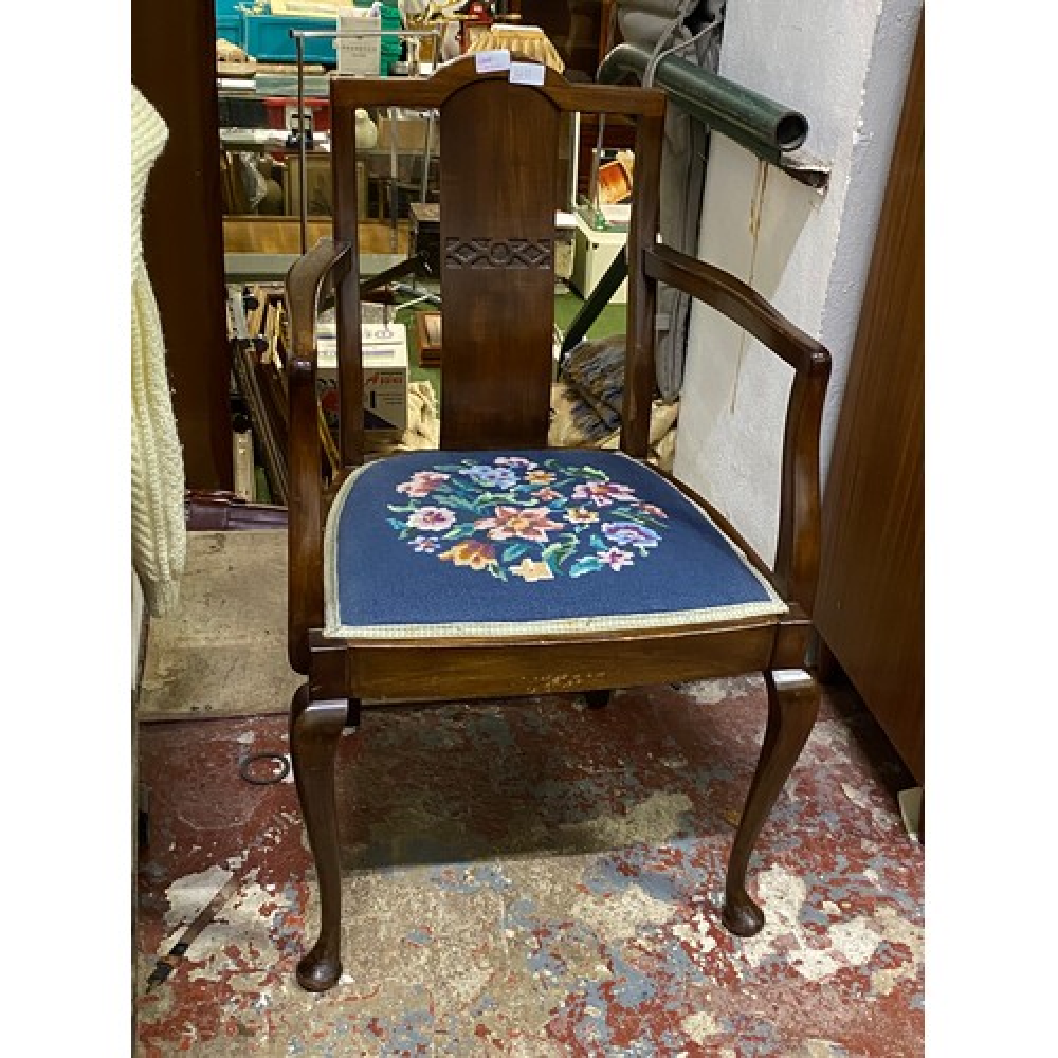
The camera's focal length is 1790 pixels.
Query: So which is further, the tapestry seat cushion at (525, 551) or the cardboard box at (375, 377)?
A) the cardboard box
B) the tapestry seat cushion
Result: A) the cardboard box
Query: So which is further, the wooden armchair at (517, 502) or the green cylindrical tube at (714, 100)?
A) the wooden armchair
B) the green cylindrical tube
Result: B) the green cylindrical tube
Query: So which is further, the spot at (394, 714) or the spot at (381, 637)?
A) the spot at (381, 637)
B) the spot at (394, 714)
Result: B) the spot at (394, 714)
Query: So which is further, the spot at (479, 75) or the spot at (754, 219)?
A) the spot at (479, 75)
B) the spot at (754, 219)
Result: B) the spot at (754, 219)
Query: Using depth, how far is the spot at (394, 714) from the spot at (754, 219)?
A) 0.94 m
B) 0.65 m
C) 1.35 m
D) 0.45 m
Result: A) 0.94 m
